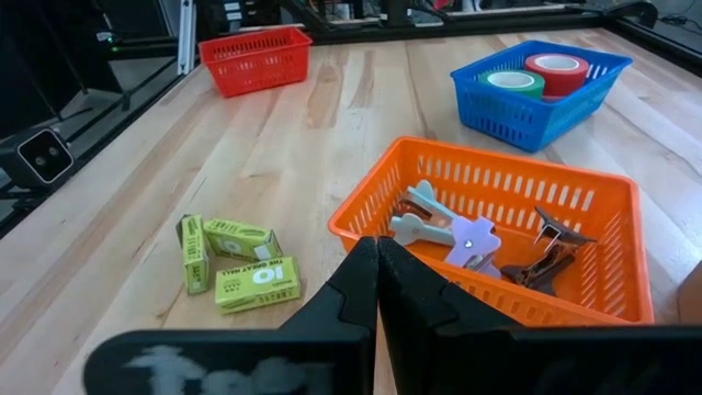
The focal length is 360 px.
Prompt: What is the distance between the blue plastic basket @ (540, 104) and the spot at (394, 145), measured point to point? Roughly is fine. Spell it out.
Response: six inches

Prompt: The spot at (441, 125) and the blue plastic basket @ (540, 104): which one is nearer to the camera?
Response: the blue plastic basket @ (540, 104)

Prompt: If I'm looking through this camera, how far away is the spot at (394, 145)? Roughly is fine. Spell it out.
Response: ten inches

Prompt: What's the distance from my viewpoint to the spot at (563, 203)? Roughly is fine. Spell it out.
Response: nine inches

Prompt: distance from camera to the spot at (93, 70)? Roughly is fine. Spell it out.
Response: one hundred fifteen inches

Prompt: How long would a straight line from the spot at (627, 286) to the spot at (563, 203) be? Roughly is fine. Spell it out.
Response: three inches

